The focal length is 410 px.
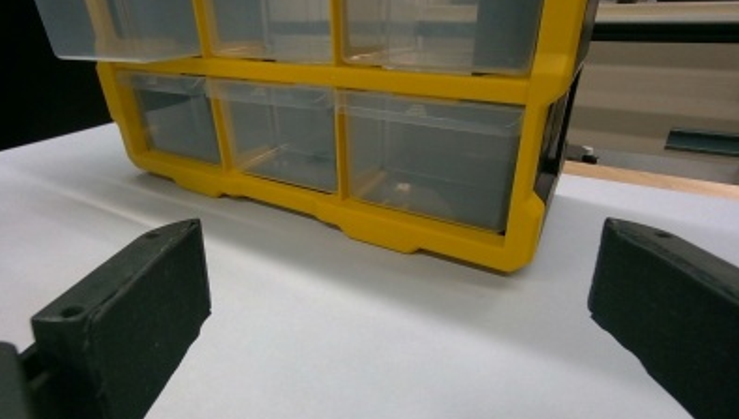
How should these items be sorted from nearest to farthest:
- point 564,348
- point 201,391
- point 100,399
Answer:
point 100,399 → point 201,391 → point 564,348

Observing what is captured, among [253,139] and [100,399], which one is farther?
[253,139]

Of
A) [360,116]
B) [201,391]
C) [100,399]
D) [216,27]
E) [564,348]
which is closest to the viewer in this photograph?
[100,399]

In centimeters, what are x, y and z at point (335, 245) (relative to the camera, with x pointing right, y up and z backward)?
(-2.4, -2.6, -29.0)

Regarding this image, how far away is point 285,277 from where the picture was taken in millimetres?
258

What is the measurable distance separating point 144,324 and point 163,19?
312 mm

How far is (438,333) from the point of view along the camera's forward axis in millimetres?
214

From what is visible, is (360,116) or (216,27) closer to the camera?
(360,116)

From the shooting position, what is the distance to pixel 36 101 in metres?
1.095

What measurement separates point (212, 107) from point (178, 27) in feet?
0.212

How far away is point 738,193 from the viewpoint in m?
0.415

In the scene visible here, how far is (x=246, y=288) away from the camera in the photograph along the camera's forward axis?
24.8 centimetres

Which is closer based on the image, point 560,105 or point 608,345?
point 608,345

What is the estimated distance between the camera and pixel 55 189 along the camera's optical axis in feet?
1.260

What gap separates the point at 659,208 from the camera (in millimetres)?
336

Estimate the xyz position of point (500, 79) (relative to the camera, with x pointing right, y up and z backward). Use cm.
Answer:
(6.7, 6.7, -20.9)

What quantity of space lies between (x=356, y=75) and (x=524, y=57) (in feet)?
0.318

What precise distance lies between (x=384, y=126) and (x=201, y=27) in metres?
0.163

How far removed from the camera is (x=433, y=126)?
23.2cm

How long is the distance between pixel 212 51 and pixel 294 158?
10.2cm

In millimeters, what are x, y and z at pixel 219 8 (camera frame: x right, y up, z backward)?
(-109, 147, -292)

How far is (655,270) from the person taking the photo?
0.078 meters

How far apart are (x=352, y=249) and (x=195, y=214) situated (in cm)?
14.6
